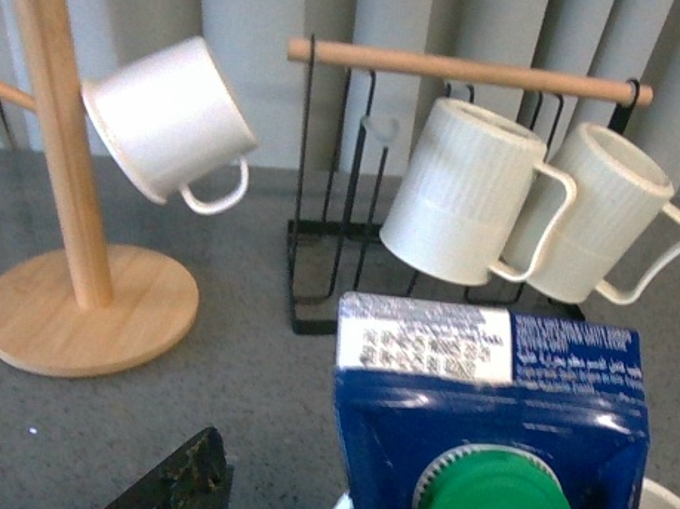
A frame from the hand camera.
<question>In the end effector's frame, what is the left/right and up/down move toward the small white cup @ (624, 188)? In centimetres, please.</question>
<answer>Move the gripper 12.1 centimetres to the right and 4.3 centimetres down.</answer>
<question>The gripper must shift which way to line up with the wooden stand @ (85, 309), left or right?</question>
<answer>Left, that's it.</answer>
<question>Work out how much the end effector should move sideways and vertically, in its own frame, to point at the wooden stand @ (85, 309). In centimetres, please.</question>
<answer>To center the wooden stand @ (85, 309) on the tool axis, the gripper moves 21.3 centimetres to the left and 11.5 centimetres down.</answer>
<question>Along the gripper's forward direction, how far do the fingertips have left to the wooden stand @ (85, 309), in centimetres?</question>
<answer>The wooden stand @ (85, 309): 24.5 centimetres.</answer>
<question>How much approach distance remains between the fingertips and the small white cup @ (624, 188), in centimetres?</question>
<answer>The small white cup @ (624, 188): 26.6 centimetres.</answer>
